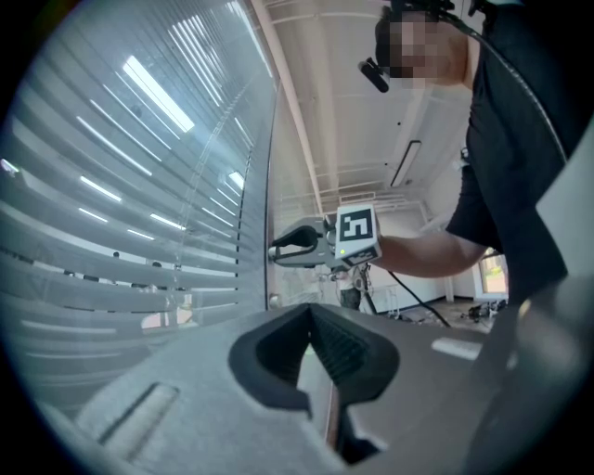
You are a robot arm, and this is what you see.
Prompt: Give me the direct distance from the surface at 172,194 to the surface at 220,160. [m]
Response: 0.112 m

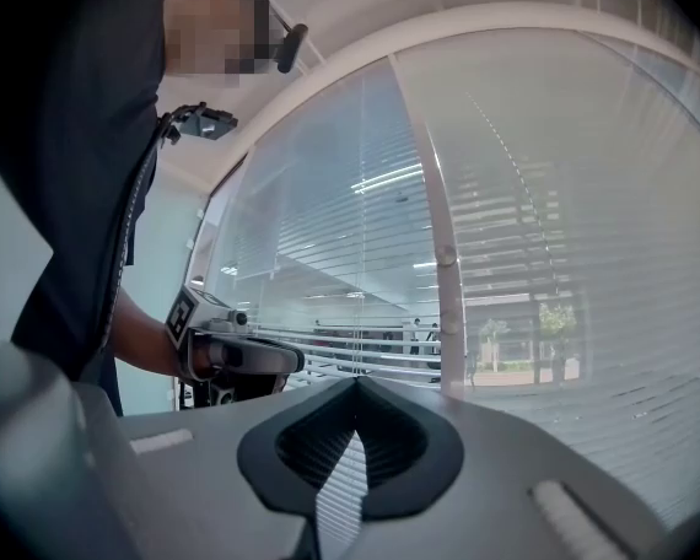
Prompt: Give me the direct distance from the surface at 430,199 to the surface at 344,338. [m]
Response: 0.305 m

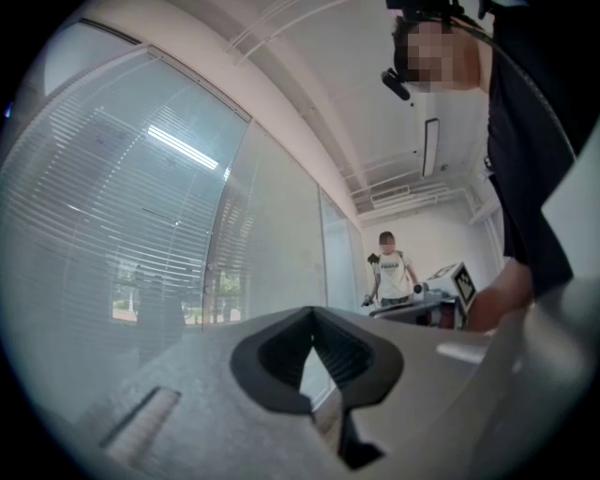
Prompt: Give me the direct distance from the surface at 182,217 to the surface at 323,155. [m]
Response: 2.469 m

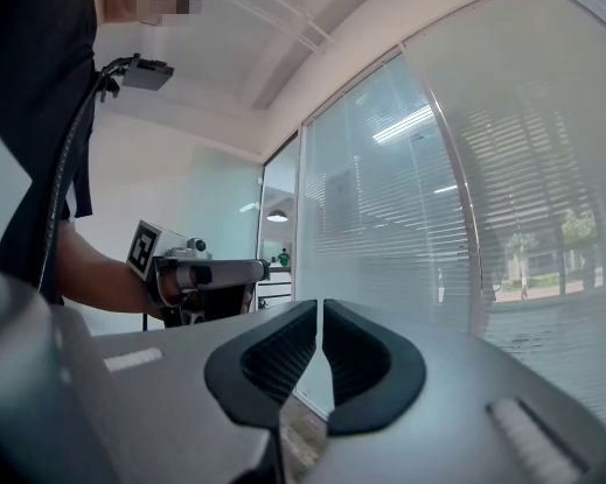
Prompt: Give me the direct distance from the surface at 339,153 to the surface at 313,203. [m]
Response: 0.372 m

